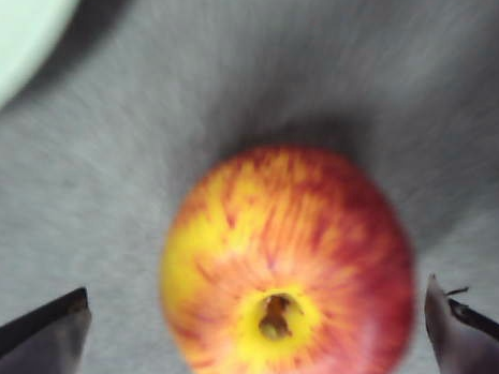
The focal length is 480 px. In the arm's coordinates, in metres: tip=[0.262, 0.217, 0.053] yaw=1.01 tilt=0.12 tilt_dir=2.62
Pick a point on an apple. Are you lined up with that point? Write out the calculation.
Apple: pixel (287, 283)
Going straight down, the gripper lands at: (262, 302)
Gap right in the image ≈ 0.005 m
Gap up in the image ≈ 0.014 m
Image right, in the arm's axes = (cos(yaw), sin(yaw)) = (cos(1.01), sin(1.01)) = (0.532, 0.847)
Image up, in the arm's axes = (-sin(yaw), cos(yaw)) = (-0.847, 0.532)
Move = gap right × image right + gap up × image up = 0.005 × (0.532, 0.847) + 0.014 × (-0.847, 0.532) = (-0.009, 0.012) m
New position = tip + move = (0.262, 0.217) + (-0.009, 0.012) = (0.253, 0.229) m
Length of the move = √((-0.009)² + 0.012²) = 0.015 m
Lined up (within 0.02 m)? 0.015 < 0.02, so yes
